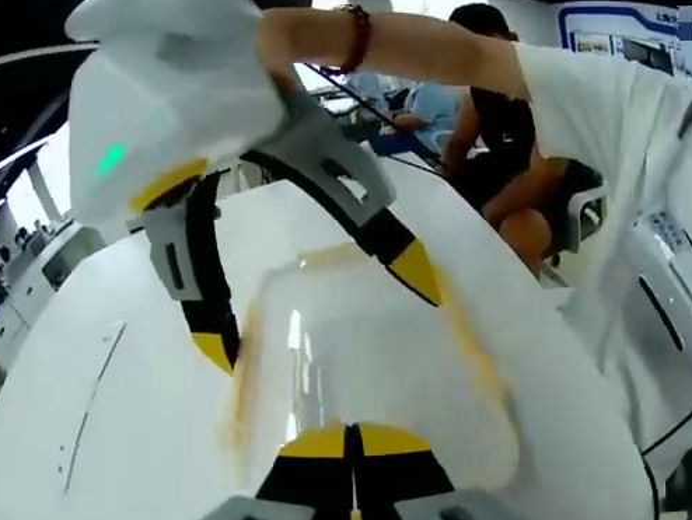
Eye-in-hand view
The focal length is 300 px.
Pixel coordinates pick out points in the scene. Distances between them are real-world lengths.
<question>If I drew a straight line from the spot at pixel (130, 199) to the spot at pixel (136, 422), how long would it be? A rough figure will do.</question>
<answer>28 centimeters</answer>
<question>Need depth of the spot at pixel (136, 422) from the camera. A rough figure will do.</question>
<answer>21 centimeters</answer>
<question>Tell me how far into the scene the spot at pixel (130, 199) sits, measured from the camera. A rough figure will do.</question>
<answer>6 centimeters</answer>
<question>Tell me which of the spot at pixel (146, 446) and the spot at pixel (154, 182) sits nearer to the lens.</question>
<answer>The spot at pixel (154, 182)</answer>
